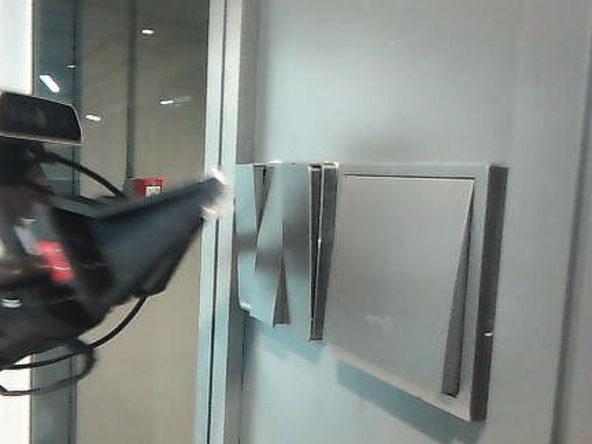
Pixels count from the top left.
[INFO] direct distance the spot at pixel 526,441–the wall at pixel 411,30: 16.2 centimetres.
